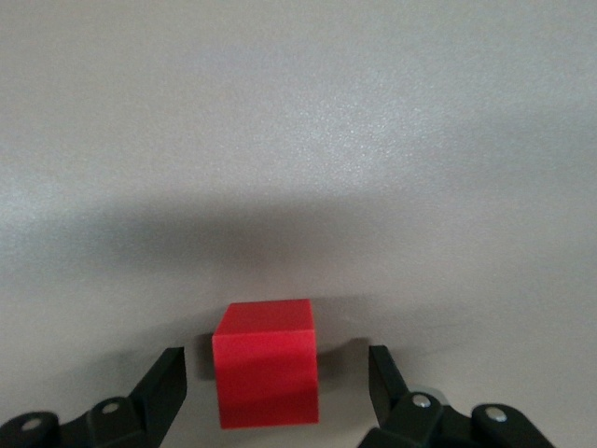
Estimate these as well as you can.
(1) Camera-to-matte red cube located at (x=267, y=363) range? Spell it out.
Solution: one hundred twenty-three millimetres
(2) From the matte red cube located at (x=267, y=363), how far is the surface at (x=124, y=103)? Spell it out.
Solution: one hundred fourteen millimetres
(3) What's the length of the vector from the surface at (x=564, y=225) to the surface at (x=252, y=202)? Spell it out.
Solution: one hundred thirty-three millimetres
